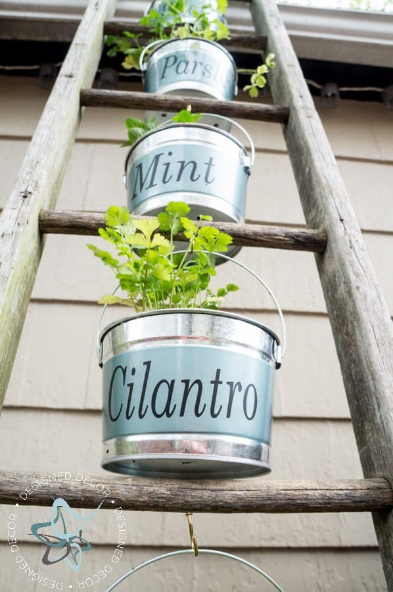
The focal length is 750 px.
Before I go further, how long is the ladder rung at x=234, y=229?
370 millimetres

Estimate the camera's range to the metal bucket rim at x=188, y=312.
802 millimetres

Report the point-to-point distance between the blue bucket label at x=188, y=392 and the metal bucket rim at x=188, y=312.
86 millimetres

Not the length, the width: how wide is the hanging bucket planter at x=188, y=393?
189 millimetres

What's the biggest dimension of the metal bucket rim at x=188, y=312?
185 millimetres

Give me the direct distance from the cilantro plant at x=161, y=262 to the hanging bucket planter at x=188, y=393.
172 millimetres

